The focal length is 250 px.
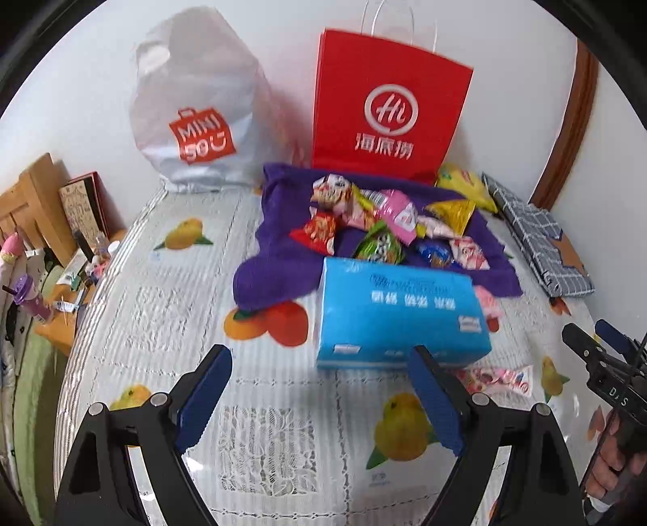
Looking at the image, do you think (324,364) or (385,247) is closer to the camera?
(324,364)

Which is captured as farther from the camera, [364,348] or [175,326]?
[175,326]

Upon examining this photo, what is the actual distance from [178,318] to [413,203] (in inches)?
15.40

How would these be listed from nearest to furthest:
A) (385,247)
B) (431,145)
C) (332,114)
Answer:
(385,247) < (332,114) < (431,145)

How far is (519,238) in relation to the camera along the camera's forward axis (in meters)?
0.373

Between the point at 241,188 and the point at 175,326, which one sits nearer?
the point at 175,326

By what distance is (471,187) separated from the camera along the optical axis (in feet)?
1.393

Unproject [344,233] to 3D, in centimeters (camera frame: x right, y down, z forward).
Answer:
(3.2, -6.3, 32.2)

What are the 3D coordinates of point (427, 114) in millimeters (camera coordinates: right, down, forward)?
(168, -260, 295)

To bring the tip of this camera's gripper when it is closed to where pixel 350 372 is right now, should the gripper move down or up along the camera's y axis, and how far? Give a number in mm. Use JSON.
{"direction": "down", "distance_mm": 46}

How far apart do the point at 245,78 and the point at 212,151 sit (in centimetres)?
12.0

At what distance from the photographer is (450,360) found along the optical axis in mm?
189

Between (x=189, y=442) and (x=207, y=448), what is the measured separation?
132 mm

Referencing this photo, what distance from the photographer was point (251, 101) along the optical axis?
0.257 metres

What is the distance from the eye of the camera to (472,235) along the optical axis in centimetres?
34.8

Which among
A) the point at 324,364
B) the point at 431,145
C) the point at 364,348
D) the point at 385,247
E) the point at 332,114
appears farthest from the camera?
the point at 431,145

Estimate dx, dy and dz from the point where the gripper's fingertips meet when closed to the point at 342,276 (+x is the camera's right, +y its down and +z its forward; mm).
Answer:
(19, -39, 73)

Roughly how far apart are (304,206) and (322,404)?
253 mm

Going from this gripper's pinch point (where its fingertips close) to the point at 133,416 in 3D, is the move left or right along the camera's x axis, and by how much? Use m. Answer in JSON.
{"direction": "left", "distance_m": 0.062}

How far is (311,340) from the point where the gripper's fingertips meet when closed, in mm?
101

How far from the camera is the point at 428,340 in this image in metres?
0.176

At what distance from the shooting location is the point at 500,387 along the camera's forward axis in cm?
19.0

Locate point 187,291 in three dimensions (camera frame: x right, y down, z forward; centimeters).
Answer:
(-14.6, 1.1, 24.7)

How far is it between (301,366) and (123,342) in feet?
0.628

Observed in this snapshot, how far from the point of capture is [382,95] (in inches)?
11.07

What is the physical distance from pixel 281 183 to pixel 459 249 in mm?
268

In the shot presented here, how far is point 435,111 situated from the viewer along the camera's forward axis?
0.945 feet
